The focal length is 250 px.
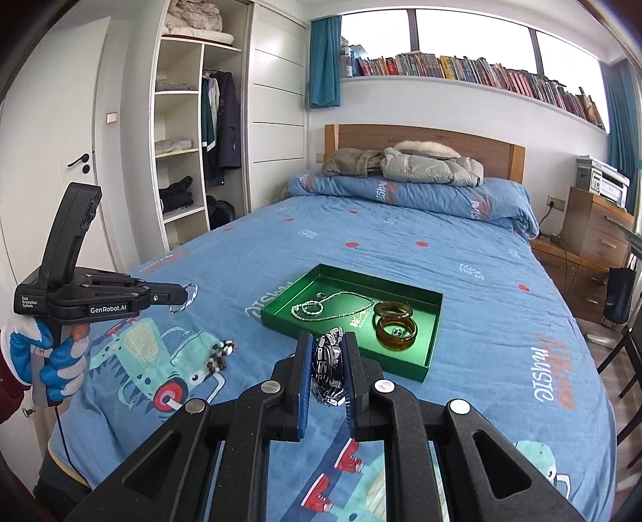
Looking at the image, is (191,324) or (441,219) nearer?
(191,324)

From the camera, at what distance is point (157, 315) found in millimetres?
469

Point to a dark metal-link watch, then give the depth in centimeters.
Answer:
(330, 368), 10.7 centimeters

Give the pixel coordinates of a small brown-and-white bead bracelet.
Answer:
[220, 355]

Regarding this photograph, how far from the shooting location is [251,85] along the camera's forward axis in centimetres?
126.9

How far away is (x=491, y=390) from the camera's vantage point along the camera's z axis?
292mm

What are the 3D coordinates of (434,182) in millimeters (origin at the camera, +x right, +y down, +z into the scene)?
(603, -511, 1228)

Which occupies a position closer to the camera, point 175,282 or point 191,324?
point 191,324

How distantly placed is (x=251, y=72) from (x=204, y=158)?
0.707 m

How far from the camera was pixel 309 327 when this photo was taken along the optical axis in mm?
444

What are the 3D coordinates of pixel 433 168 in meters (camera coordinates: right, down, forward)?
(0.588, -0.579, 1.185)

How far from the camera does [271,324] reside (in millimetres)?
434

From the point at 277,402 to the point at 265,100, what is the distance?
1.938 metres

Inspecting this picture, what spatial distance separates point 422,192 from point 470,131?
30.20 inches

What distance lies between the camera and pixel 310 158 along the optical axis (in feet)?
6.782

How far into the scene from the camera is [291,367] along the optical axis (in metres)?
0.087

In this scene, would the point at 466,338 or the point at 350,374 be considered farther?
the point at 466,338

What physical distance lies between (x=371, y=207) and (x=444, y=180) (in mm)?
449

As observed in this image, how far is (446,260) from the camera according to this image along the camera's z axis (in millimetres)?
716
